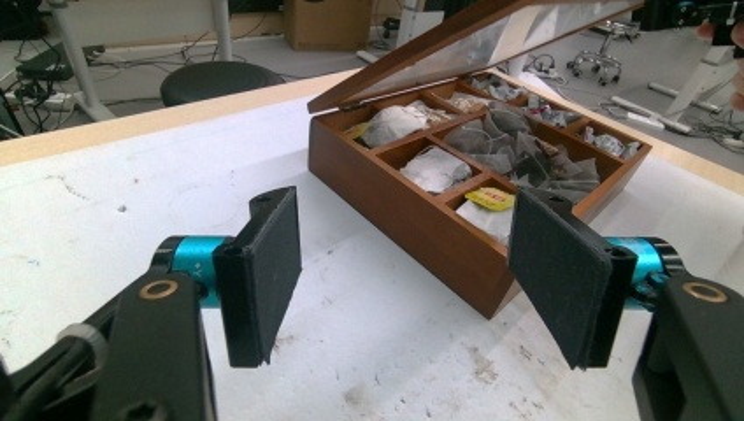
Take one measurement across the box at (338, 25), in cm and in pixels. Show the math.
Actual size: about 54.7 cm
Edge pixels: (285, 25), (369, 25)
Size in pixels = 369 - 285 = 84 px
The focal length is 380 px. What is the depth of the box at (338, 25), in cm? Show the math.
Depth = focal length * actual size / size in pixels = 380 * 54.7 / 84 = 247.5 cm
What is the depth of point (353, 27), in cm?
249.3
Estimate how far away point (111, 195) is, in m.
0.28
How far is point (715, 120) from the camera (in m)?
2.37
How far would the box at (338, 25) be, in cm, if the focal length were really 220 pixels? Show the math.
Depth = focal length * actual size / size in pixels = 220 * 54.7 / 84 = 143.3 cm
